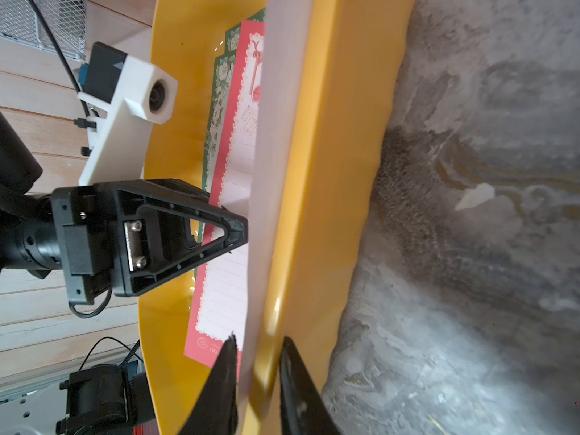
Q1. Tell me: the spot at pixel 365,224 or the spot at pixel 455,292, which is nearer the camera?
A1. The spot at pixel 455,292, I think.

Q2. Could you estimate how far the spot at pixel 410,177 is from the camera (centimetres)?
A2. Roughly 11.9 cm.

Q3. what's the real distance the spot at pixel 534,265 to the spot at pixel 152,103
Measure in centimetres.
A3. About 19.8 cm apart.

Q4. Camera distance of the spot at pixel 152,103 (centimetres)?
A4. The camera is 14.8 cm from the spot at pixel 152,103.

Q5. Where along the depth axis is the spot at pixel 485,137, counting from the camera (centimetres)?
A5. It's 10.0 cm away.

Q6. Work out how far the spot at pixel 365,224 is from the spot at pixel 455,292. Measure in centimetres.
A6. Around 4.6 cm, point to point.

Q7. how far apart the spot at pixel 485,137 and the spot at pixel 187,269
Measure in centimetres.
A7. I get 15.4 cm.

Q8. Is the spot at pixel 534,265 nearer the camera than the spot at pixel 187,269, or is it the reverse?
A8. It's the spot at pixel 534,265.

